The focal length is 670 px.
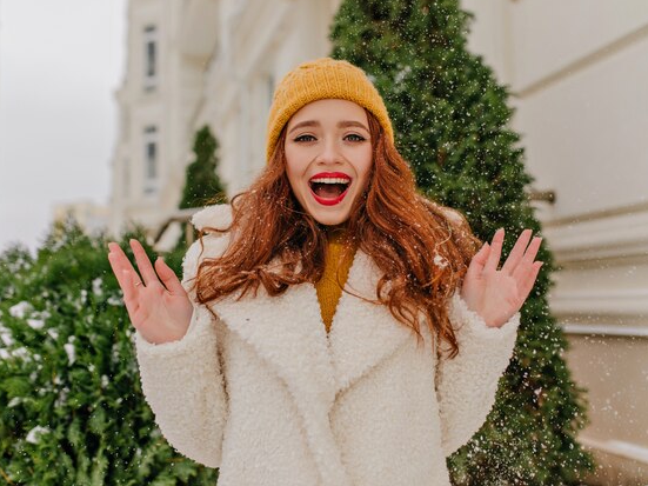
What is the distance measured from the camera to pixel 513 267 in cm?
163

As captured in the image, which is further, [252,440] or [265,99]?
[265,99]

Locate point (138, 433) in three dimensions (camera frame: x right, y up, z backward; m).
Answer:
(-0.67, -0.69, -2.42)

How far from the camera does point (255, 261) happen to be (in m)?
1.63

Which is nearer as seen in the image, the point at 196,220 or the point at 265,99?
the point at 196,220

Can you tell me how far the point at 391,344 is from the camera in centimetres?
153

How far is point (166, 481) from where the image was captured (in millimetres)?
2348

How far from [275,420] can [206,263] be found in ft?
1.40

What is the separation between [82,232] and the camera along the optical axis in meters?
3.07

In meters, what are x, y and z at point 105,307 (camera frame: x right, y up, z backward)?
(-0.83, -0.25, -2.54)

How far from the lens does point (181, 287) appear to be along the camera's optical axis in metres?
1.63

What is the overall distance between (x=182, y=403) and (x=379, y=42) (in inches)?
64.5

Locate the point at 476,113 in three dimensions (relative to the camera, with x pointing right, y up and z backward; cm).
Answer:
(57, 48, -248)

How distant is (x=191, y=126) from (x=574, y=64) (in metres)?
14.5

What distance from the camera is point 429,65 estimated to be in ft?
8.30

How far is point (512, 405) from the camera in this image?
242 cm

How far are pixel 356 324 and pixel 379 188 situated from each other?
36cm

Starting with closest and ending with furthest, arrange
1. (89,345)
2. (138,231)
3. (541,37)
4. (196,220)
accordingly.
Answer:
(196,220) < (89,345) < (138,231) < (541,37)

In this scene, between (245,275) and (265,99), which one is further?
(265,99)

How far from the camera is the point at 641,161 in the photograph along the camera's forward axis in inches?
111

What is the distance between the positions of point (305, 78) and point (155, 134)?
66.3ft

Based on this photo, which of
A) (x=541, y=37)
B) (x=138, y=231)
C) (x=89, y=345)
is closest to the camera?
(x=89, y=345)

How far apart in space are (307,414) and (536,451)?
4.24ft
